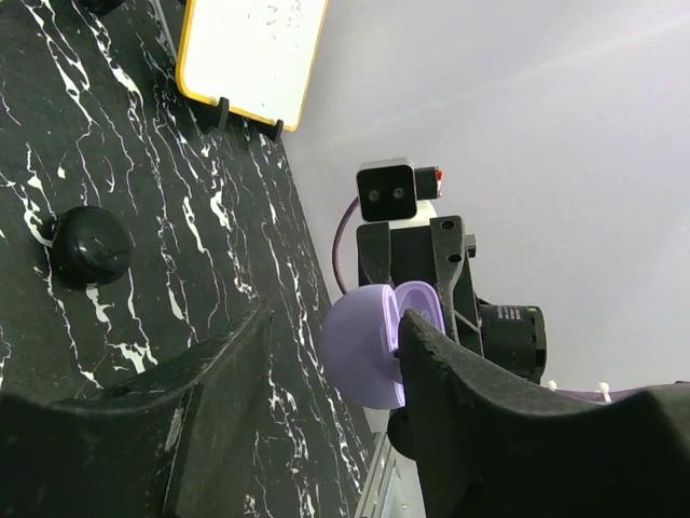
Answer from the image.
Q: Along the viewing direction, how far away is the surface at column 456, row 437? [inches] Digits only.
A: 3.0
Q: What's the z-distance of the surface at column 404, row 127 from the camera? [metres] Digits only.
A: 0.641
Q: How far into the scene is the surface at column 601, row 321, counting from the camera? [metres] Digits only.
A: 0.601
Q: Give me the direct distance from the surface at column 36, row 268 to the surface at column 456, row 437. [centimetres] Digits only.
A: 24.7
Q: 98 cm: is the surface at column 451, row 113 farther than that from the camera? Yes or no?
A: No
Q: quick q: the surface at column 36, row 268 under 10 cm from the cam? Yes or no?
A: No
